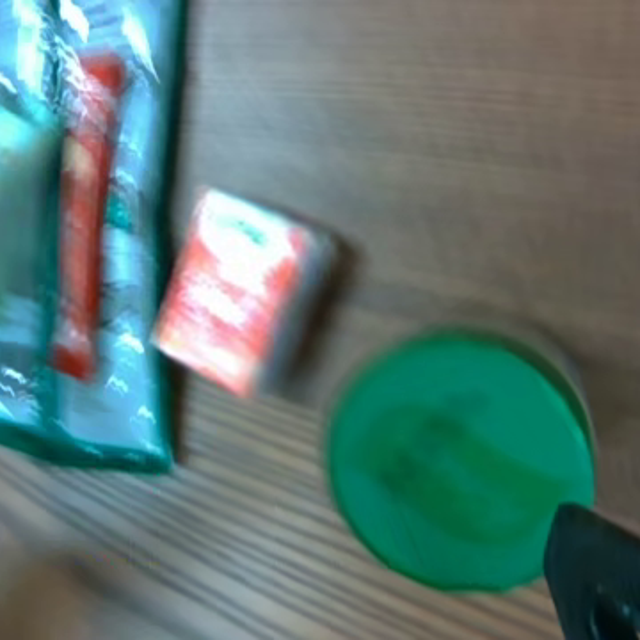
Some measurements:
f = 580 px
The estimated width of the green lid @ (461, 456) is 6.3 centimetres.
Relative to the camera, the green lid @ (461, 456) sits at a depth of 14.2 centimetres.
